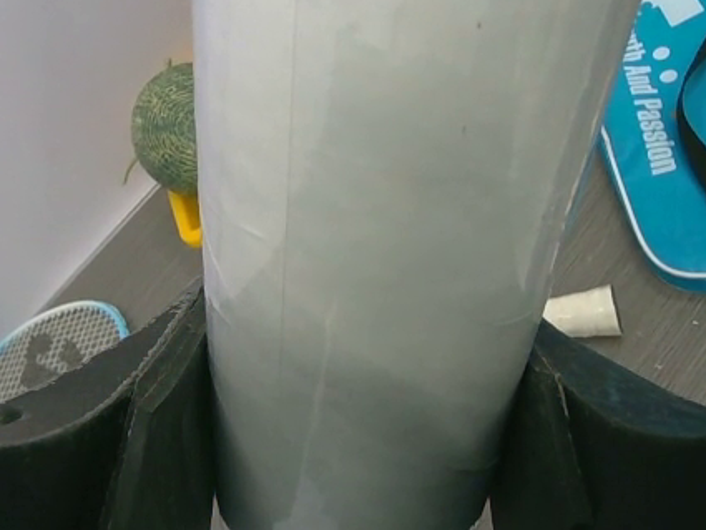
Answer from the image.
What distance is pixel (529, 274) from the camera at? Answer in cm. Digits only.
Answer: 8.4
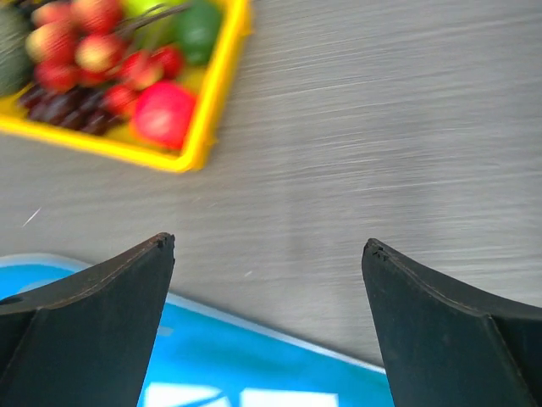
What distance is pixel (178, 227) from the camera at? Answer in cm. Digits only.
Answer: 39.7
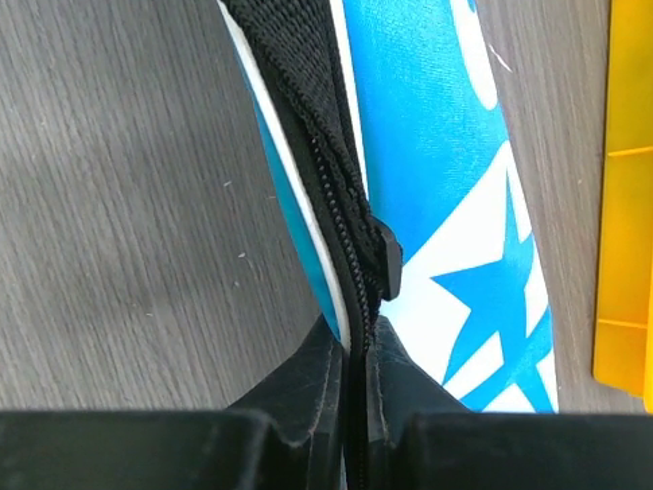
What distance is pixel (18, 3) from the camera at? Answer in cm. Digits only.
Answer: 21.6
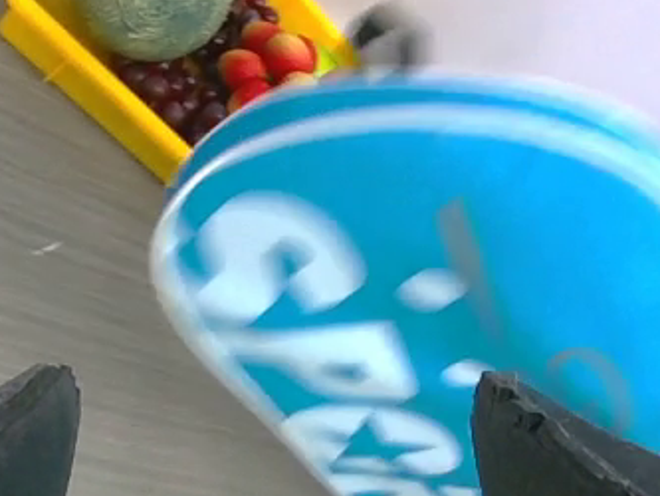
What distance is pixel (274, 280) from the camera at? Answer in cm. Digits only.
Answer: 33.6
